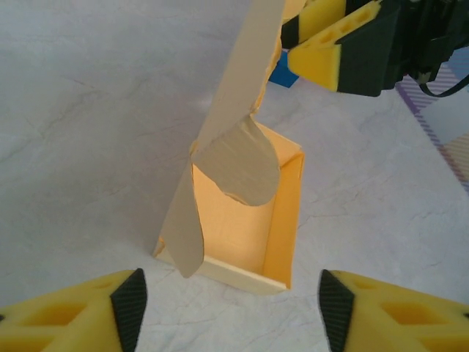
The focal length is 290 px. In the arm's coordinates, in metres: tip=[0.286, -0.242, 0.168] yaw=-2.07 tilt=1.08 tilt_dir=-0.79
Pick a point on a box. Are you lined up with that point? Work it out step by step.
Box: at (245, 220)
Spot straight below the gripper: (137, 323)
Gap right in the image ≈ 0.090 m
Gap up in the image ≈ 0.094 m
Image right, in the arm's axes = (cos(yaw), sin(yaw)) = (cos(-2.07), sin(-2.07)) = (-0.479, -0.878)
Image up, in the arm's axes = (-sin(yaw), cos(yaw)) = (0.878, -0.479)
Move = gap right × image right + gap up × image up = 0.090 × (-0.479, -0.878) + 0.094 × (0.878, -0.479) = (0.039, -0.124) m
Target = tip + move = (0.286, -0.242) + (0.039, -0.124) = (0.325, -0.366) m
Distance to move = √(0.039² + (-0.124)²) = 0.130 m
Lined up (within 0.02 m)? 0.130 ≥ 0.02, so no
